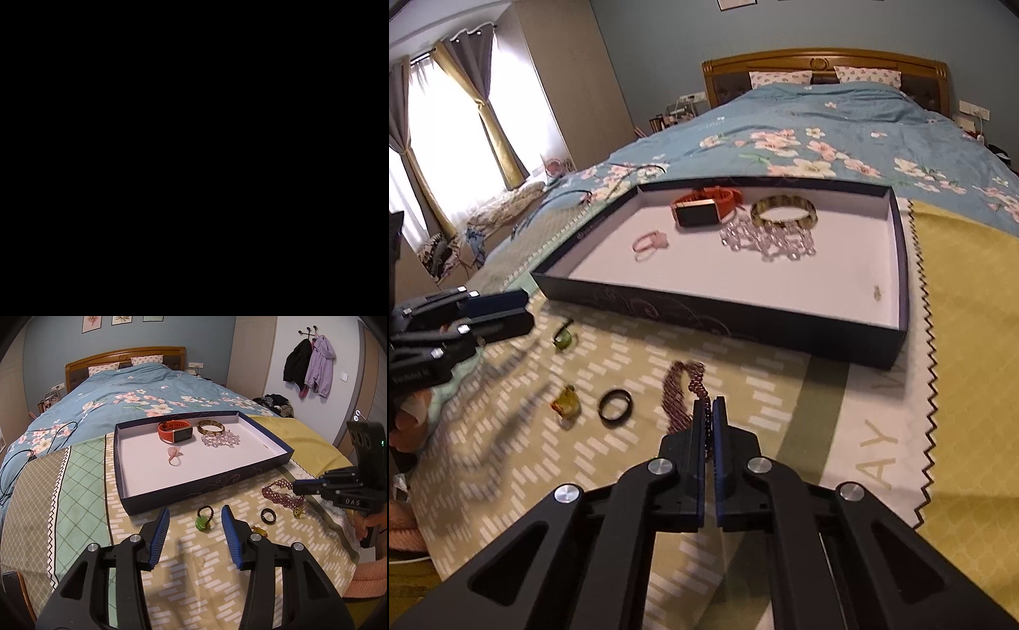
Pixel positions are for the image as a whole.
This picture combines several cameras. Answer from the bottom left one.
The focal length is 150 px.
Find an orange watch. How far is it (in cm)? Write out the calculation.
Pixel: (175, 432)
Edges: (158, 434), (193, 427)
Apparent size = √((193 − 158)² + (434 − 427)²) = 36 px
Real size ≈ 6.3 cm
Distance from the camera = focal length × real size / apparent size = 150 × 6.3 / 36 = 26.2 cm
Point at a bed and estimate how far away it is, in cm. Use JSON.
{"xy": [126, 395], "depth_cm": 62.6}
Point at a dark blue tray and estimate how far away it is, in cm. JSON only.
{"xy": [203, 486], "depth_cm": 17.4}
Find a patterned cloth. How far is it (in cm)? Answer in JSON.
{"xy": [79, 485], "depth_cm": 16.9}
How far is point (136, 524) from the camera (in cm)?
14.6
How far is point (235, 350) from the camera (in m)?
1.844
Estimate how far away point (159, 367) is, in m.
1.462
